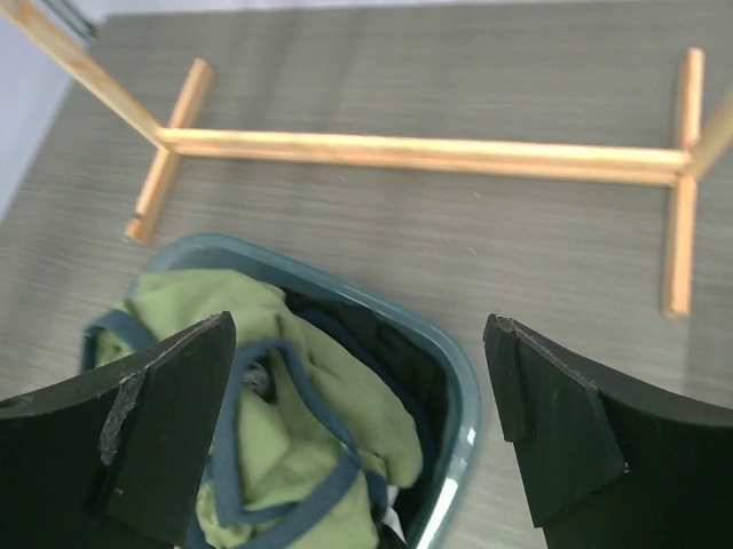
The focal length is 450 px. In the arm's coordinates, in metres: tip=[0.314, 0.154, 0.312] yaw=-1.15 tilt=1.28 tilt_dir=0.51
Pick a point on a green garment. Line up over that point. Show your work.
Green garment: pixel (289, 452)
Spot straight below the gripper: (446, 405)
Gap right in the image: about -0.083 m
Gap up in the image: about -0.038 m
Image right, in the arm's axes = (cos(yaw), sin(yaw)) = (cos(-1.15), sin(-1.15)) = (0.408, -0.913)
Image up, in the arm's axes = (-sin(yaw), cos(yaw)) = (0.913, 0.408)
Move = gap right * image right + gap up * image up = -0.083 * (0.408, -0.913) + (-0.038) * (0.913, 0.408) = (-0.069, 0.060) m
Goal = tip + move = (0.314, 0.154) + (-0.069, 0.060) = (0.245, 0.214) m
Distance to move = sqrt((-0.069)^2 + 0.060^2) = 0.091 m
Lined up already (within 0.02 m)? 0.091 >= 0.02, so no
